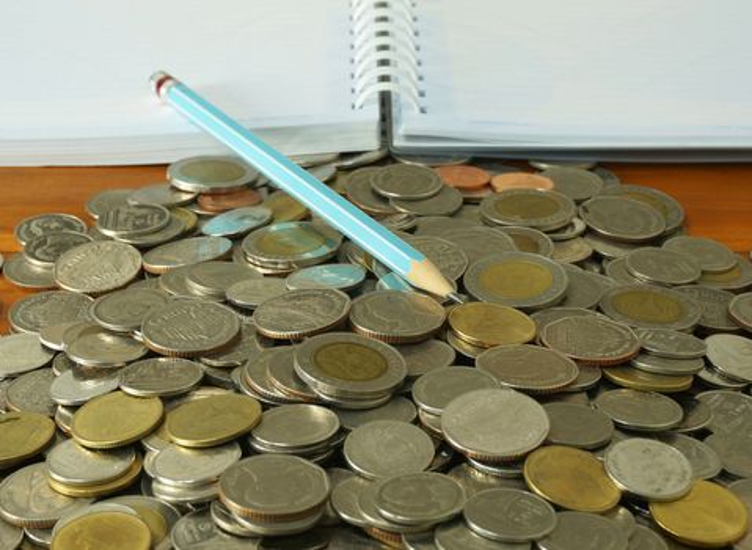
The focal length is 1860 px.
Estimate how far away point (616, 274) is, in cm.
49.1
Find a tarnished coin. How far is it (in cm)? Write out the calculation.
Location: (650, 307)
Endpoints: (602, 300), (700, 315)
Apparent span = sqrt((700 - 602)^2 + (315 - 300)^2) = 99 px
True span: about 2.5 cm
Depth = focal length * true span / apparent span = 1860 * 2.5 / 99 = 47.0 cm
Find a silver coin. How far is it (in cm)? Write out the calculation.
Location: (495, 425)
Endpoints: (441, 423), (548, 426)
Apparent span = sqrt((548 - 441)^2 + (426 - 423)^2) = 107 px
True span: about 2.4 cm
Depth = focal length * true span / apparent span = 1860 * 2.4 / 107 = 41.7 cm
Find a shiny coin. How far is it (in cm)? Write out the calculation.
Location: (273, 487)
Endpoints: (220, 487), (330, 487)
Apparent span = 330 - 220 = 110 px
True span: about 2.4 cm
Depth = focal length * true span / apparent span = 1860 * 2.4 / 110 = 40.6 cm
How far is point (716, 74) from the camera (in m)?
0.584
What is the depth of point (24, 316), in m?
0.475
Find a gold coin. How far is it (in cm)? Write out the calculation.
Location: (570, 480)
Endpoints: (526, 459), (617, 500)
Apparent span = sqrt((617 - 526)^2 + (500 - 459)^2) = 100 px
True span: about 2.2 cm
Depth = focal length * true span / apparent span = 1860 * 2.2 / 100 = 40.9 cm
